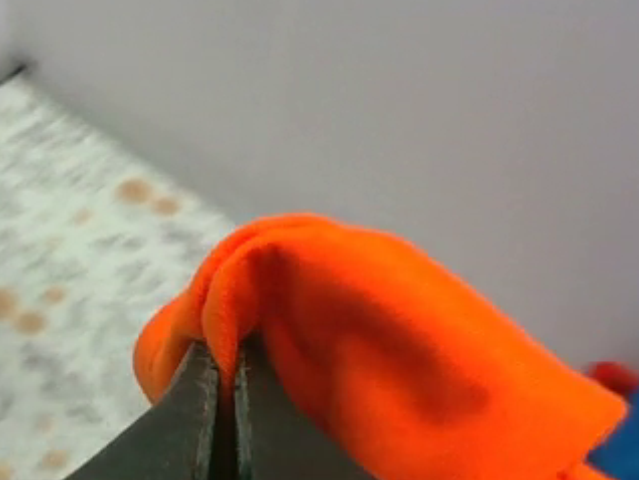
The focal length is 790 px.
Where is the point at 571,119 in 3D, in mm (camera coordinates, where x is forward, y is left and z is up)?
(612, -187, 90)

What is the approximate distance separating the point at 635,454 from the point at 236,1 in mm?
505

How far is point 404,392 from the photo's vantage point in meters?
0.138

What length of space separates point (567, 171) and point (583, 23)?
0.392 ft

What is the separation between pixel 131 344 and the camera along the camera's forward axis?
720 mm

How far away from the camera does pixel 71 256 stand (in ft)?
2.539

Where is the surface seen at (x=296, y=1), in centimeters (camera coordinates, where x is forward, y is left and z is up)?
(69.0, 2.1, 20.8)

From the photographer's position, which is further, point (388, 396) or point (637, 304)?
point (637, 304)

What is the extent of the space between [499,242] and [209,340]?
60.4 cm

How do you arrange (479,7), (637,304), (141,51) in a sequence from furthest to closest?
1. (141,51)
2. (637,304)
3. (479,7)

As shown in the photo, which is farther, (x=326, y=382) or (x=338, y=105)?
(x=338, y=105)

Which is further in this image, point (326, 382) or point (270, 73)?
point (270, 73)

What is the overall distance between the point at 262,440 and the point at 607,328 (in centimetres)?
65.5

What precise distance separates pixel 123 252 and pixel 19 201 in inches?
5.09

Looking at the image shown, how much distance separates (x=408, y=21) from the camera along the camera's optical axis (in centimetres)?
64.3

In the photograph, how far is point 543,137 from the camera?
0.634 m

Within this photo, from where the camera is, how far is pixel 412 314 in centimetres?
13.6

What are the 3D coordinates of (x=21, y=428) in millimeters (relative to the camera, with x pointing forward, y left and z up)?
(643, 252, -160)

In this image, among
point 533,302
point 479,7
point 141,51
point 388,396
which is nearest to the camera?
point 388,396

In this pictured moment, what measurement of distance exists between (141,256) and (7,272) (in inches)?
5.25

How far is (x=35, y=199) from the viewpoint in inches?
31.99

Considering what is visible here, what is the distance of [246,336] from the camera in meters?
0.139

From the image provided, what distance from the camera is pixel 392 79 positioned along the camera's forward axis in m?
0.680
